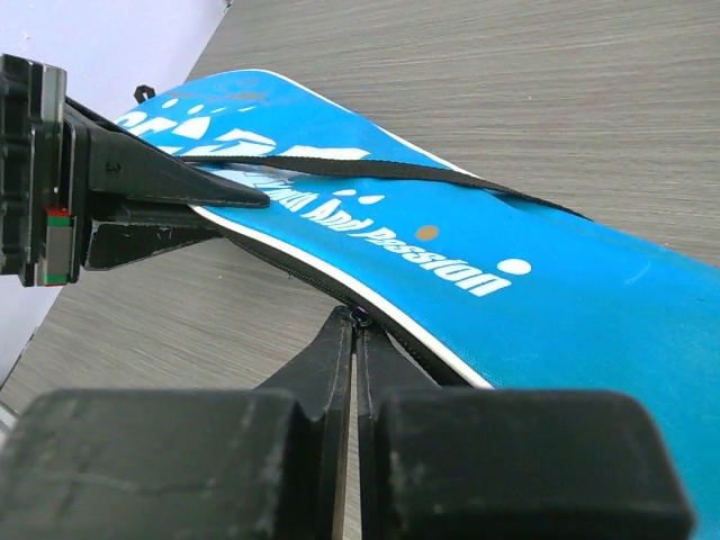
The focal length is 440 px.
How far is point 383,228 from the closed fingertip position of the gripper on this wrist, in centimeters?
6.2

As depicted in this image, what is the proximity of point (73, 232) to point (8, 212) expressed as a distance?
0.021 metres

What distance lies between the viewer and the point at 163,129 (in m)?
0.323

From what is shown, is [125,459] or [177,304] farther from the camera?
[177,304]

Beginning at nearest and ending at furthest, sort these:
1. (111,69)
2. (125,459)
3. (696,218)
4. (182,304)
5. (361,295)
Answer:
(125,459) → (361,295) → (696,218) → (182,304) → (111,69)

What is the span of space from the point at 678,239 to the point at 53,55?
73.0cm

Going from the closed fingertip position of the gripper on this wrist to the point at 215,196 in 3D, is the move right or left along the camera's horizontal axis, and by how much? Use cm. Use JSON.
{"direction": "left", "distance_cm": 6.1}

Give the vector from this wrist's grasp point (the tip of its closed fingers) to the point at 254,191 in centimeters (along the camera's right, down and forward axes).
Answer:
(-4.7, -5.4, 5.7)

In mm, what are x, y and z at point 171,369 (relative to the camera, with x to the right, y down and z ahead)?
(-183, 96, 421)

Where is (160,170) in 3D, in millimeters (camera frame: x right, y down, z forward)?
(-80, -39, 173)

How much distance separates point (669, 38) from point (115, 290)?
0.592m

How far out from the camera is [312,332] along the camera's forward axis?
367 mm

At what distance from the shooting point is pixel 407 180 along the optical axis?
23.5cm

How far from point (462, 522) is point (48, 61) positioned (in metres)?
0.747

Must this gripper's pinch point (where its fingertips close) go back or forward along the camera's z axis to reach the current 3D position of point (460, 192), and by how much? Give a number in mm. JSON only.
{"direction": "forward", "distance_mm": 76}

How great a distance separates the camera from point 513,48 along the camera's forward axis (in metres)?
0.399

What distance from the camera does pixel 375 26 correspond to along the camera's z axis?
0.506 m

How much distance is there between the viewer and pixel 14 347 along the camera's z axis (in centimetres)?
58.3

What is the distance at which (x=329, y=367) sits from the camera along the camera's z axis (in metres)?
0.095

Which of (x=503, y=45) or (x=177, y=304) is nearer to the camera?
(x=503, y=45)

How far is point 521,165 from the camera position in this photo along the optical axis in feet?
1.133

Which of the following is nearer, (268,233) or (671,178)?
(268,233)

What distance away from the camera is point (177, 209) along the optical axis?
187mm

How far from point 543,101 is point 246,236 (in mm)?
300

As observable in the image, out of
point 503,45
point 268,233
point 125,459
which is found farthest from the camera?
point 503,45

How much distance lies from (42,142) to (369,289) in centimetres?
12.1

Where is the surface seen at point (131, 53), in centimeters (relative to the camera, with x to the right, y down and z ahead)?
(-34.8, -32.6, 65.7)
